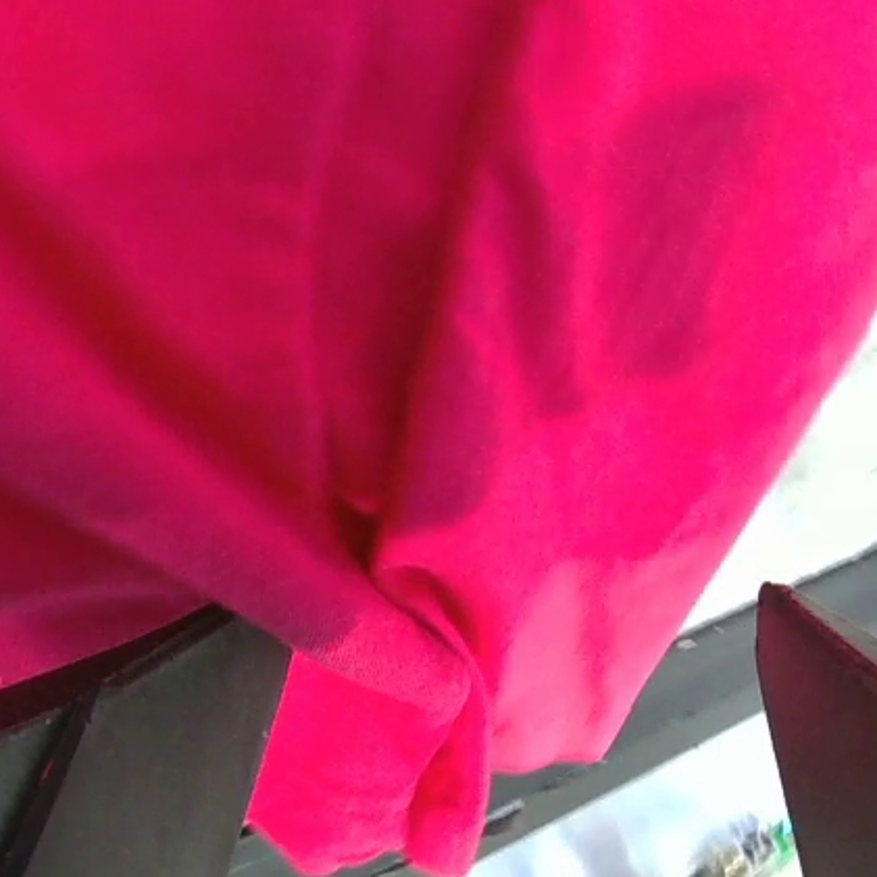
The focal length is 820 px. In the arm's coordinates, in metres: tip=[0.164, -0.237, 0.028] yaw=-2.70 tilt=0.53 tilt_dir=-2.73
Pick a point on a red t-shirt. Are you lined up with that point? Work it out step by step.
Red t-shirt: at (513, 307)
Spot straight below the gripper: (500, 567)
Offset right in the picture: about 0.010 m
Offset up in the picture: about 0.049 m
Picture right, in the arm's axes = (cos(yaw), sin(yaw)) = (cos(-2.70), sin(-2.70)) = (-0.904, -0.427)
Picture up, in the arm's axes = (-sin(yaw), cos(yaw)) = (0.427, -0.904)
Move = offset right * picture right + offset up * picture up = 0.010 * (-0.904, -0.427) + 0.049 * (0.427, -0.904) = (0.012, -0.049) m
New position = tip + move = (0.164, -0.237) + (0.012, -0.049) = (0.176, -0.286) m
Distance to move = sqrt(0.012^2 + (-0.049)^2) = 0.050 m
Lined up (within 0.02 m)? 0.050 >= 0.02, so no
